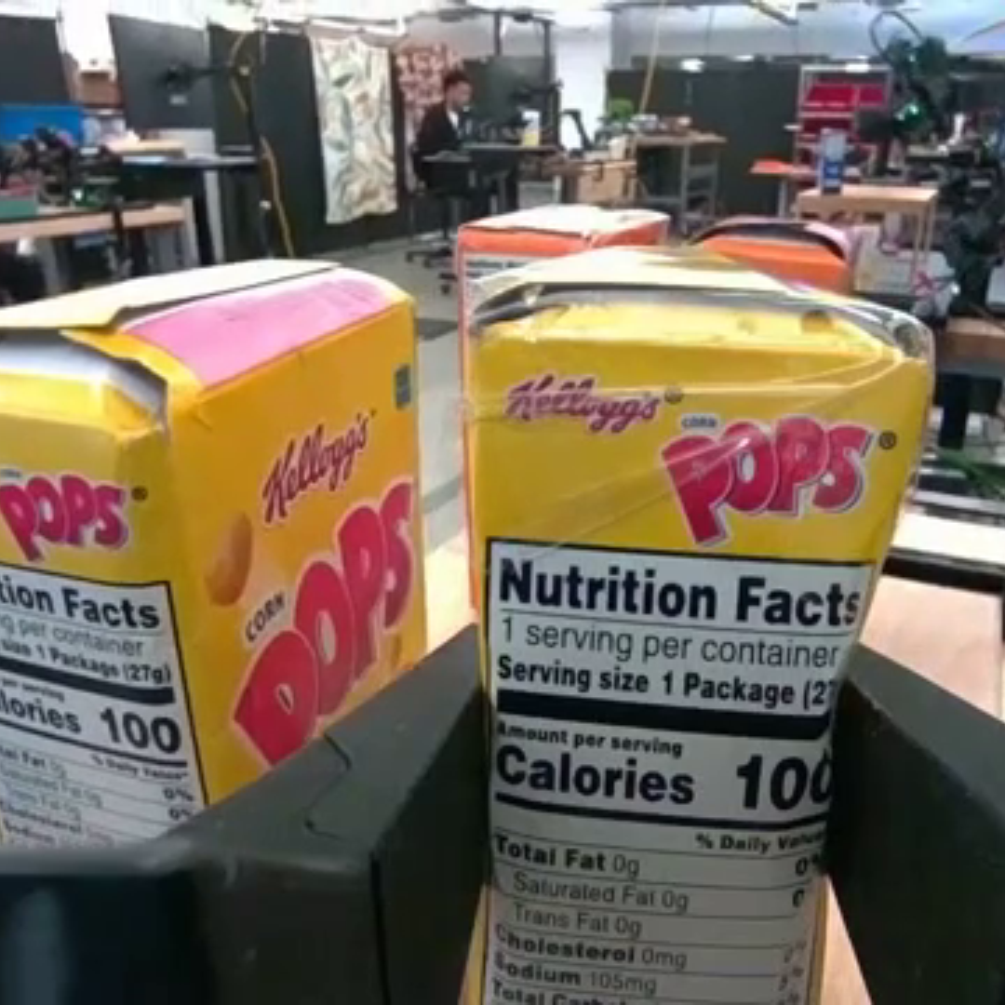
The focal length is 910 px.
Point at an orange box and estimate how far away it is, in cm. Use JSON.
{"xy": [797, 249], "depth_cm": 22.4}
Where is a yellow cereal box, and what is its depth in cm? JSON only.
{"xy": [702, 395], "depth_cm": 7.5}
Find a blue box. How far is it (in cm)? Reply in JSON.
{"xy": [1, 124], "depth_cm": 341.7}
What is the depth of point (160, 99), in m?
3.73
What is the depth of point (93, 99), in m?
3.78
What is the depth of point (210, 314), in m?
0.12
